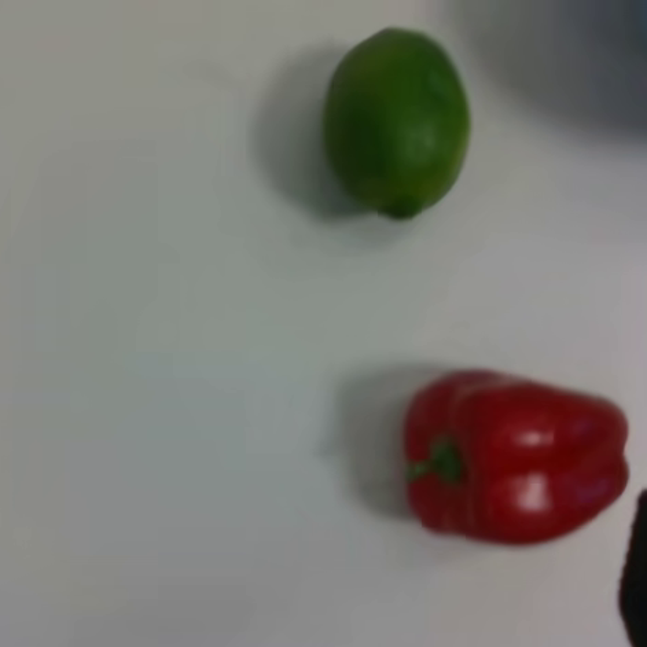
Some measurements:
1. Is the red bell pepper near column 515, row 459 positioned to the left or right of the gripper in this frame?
right
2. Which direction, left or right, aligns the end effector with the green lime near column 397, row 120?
right
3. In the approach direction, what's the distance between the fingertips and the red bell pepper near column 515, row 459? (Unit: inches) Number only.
6.7
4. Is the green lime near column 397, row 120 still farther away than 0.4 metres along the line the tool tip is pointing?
nope
